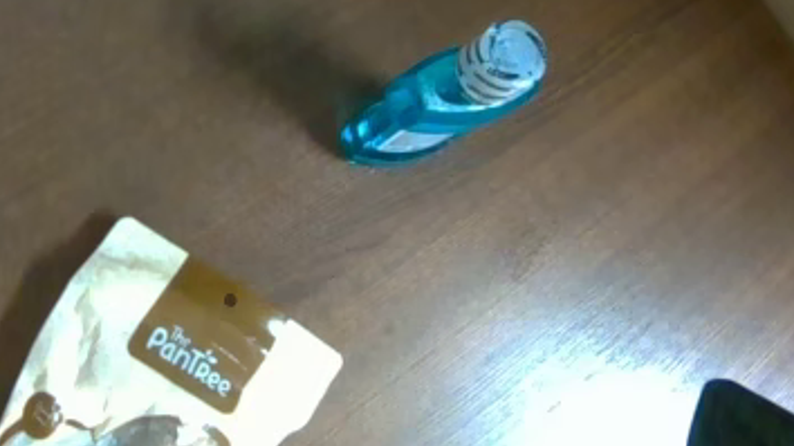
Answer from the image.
If the photo is rotated 180 degrees, on which side of the blue bottle at (472, 81) does the cream packet at (173, 377) appear, left or right? Right.
If the gripper visits the cream packet at (173, 377) and then comes home, is the homeward part of the trip rightward as seen from the wrist camera? Yes.
